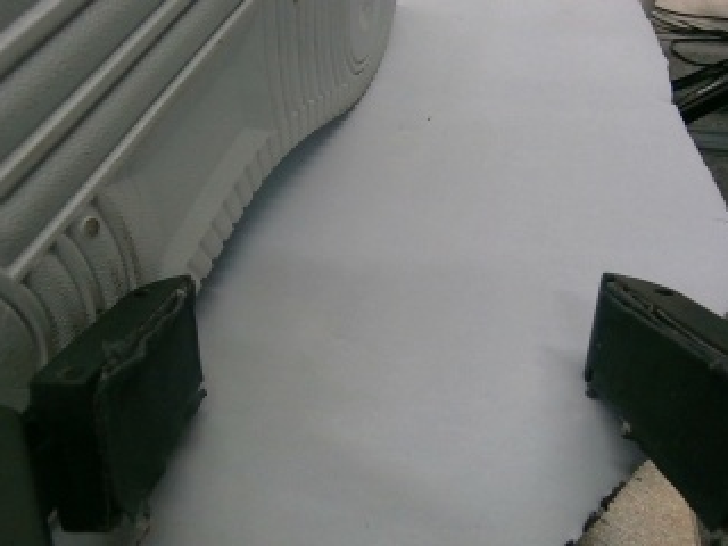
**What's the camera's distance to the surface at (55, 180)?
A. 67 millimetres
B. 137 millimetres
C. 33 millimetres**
A

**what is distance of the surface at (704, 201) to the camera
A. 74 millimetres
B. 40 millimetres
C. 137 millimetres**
C

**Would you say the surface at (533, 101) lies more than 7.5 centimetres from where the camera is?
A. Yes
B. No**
A

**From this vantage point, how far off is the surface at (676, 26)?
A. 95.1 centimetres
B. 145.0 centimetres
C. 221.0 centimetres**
B

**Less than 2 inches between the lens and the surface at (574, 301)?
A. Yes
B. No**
B

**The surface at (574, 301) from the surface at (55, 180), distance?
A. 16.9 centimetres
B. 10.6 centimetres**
B

